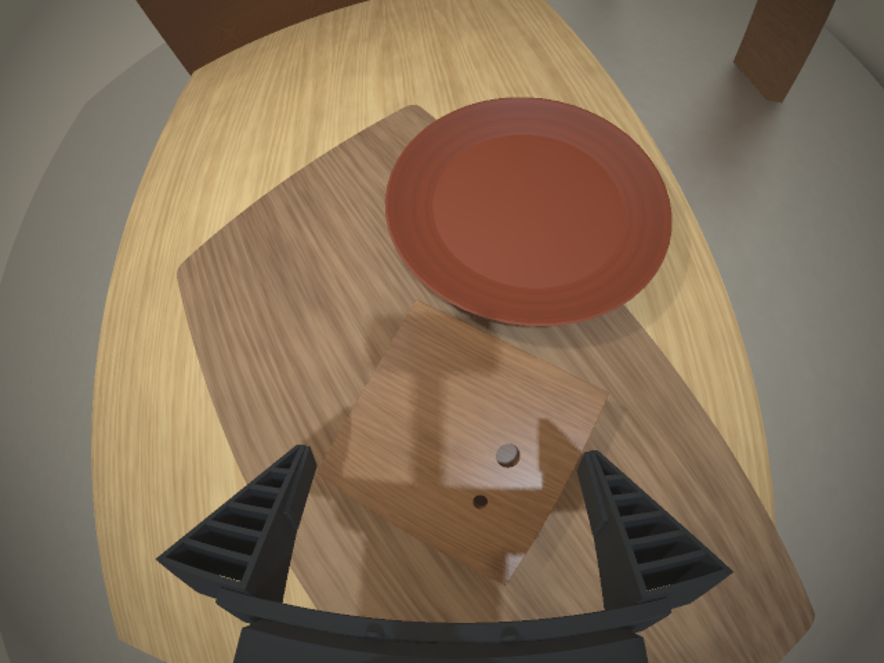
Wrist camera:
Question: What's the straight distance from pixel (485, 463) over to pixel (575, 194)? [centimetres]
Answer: About 21.4 cm

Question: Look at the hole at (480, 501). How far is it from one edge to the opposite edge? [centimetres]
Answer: About 0.9 cm

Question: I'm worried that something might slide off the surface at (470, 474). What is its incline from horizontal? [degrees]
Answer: About 0°

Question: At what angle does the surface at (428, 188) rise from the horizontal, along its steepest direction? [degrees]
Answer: About 25°

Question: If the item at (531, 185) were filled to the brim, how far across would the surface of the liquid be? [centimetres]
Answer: About 21.9 cm

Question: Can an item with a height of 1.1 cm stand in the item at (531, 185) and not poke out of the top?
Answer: Yes

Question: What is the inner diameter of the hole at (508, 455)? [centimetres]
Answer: About 1.4 cm

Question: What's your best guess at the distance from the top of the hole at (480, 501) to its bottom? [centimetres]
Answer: About 1.4 cm

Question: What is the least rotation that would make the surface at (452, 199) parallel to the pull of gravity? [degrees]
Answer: About 90°

